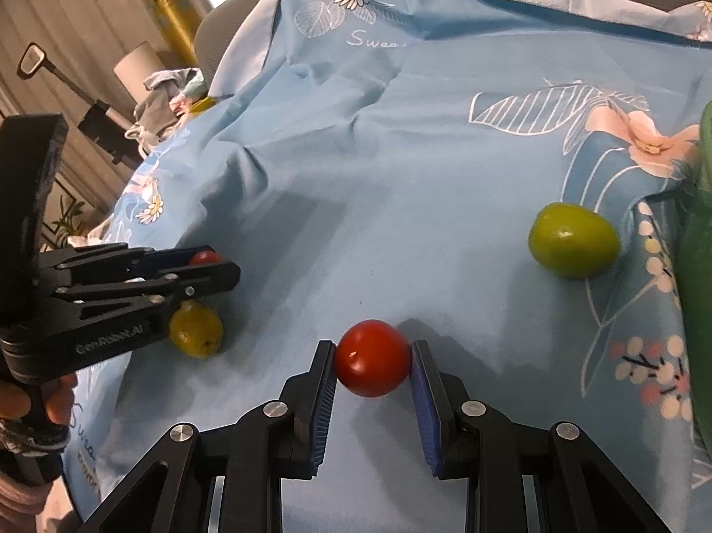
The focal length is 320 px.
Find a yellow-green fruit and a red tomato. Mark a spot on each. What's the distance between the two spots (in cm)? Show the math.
Yellow-green fruit: at (574, 241), depth ≈ 11.5 cm
Red tomato: at (373, 359), depth ≈ 10.6 cm
Difference across the image ≈ 9.5 cm
Depth difference = 11.5 - 10.6 = 0.9 cm
Straight-line distance = √(difference across the image² + depth difference²) = √(9.5² + 0.9²) = 9.5 cm
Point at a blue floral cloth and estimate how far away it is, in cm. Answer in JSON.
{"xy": [390, 155], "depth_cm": 21.0}
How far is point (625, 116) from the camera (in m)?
0.143
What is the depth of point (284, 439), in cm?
7.1
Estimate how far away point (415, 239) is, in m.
0.173
